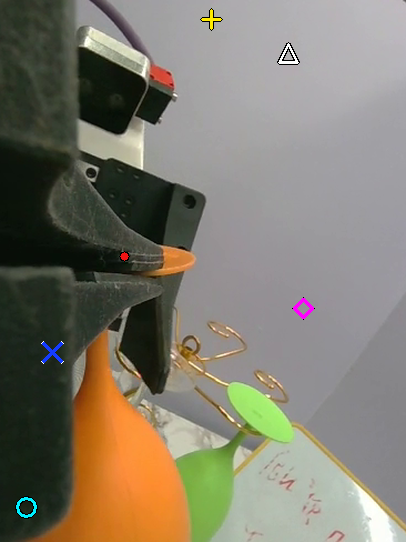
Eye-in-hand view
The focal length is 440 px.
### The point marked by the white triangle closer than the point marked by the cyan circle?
no

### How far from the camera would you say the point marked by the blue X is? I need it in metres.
~0.032 metres

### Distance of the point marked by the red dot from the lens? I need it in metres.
~0.106 metres

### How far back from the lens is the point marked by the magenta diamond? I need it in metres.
~0.955 metres

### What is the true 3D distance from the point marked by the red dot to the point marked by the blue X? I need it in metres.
~0.076 metres

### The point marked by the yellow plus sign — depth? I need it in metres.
~0.780 metres

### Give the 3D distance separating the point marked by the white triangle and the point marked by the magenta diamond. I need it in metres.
~0.505 metres

